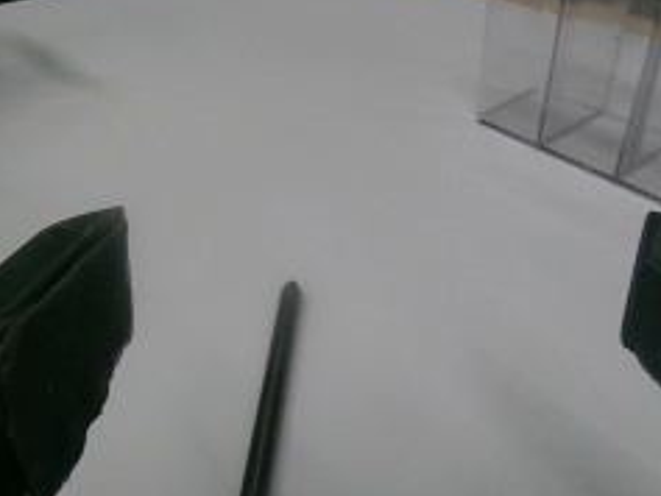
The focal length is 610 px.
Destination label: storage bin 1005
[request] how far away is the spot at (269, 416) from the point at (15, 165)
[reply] 21.6 cm
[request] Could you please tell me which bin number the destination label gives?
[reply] The destination label gives bin number 1005.
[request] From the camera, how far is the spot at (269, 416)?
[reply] 18.2 cm
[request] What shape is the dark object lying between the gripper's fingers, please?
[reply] Long, thin and straight.
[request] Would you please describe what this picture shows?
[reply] A slim dark rod lies on a white surface between two dark gripper fingers, with part of a clear divided container at the upper right.
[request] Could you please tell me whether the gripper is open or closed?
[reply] It is open.
